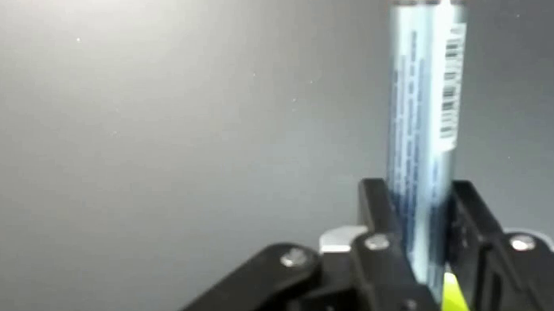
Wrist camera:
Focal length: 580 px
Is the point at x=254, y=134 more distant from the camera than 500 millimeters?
No.
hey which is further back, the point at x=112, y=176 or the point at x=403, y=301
The point at x=112, y=176 is more distant.
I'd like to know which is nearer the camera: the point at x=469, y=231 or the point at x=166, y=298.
I'd say the point at x=469, y=231.
